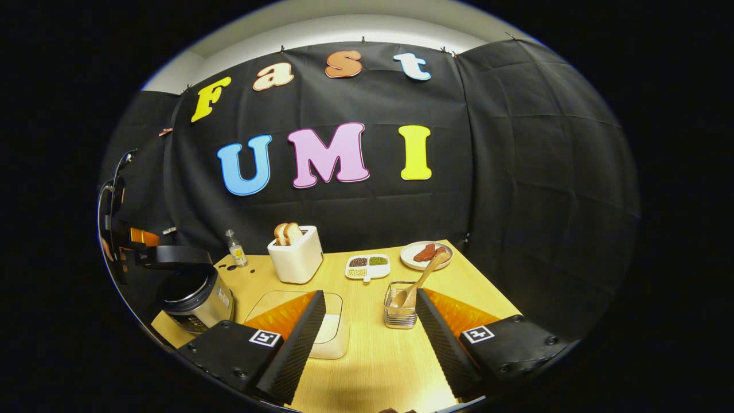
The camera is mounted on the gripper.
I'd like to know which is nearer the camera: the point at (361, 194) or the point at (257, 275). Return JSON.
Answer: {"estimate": "point at (257, 275)"}
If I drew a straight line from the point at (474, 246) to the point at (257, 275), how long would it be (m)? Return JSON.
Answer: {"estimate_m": 1.137}
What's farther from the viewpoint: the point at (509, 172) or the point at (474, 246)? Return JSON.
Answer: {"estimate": "point at (474, 246)"}
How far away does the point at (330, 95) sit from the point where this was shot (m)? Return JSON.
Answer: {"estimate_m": 0.729}
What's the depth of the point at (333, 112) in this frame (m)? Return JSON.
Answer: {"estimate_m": 0.752}
